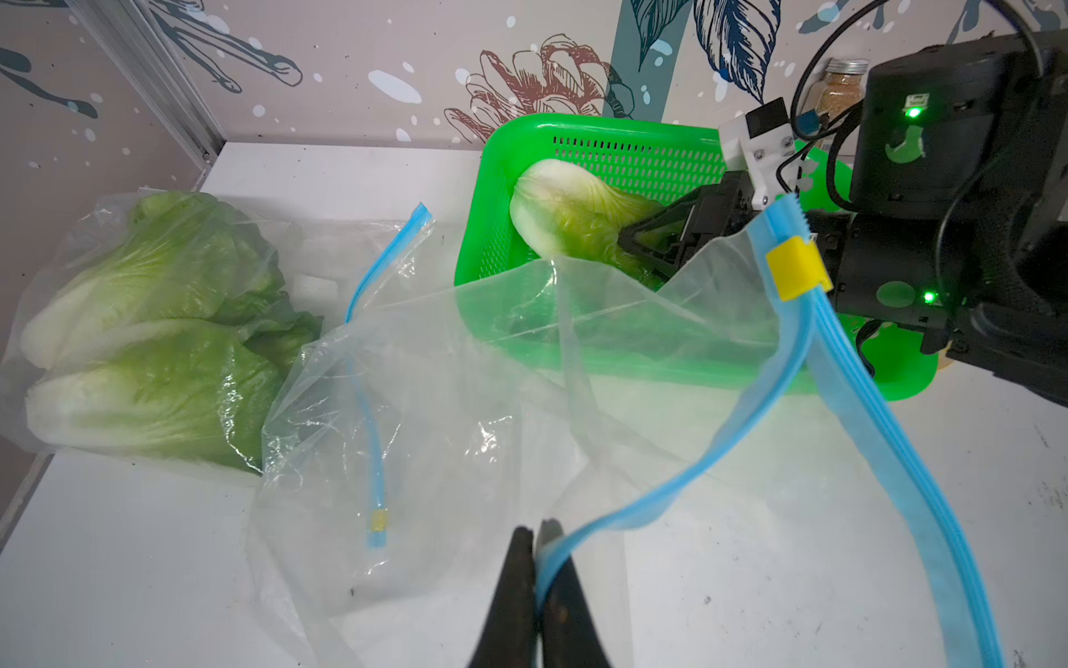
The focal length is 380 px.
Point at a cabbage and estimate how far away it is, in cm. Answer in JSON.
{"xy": [573, 214], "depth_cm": 34.2}
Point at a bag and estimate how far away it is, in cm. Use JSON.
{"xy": [799, 558], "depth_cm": 30.0}
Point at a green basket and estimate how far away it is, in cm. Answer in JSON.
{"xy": [651, 158], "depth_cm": 40.9}
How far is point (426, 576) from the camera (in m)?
0.281
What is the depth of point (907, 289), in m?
0.190
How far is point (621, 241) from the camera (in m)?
0.322
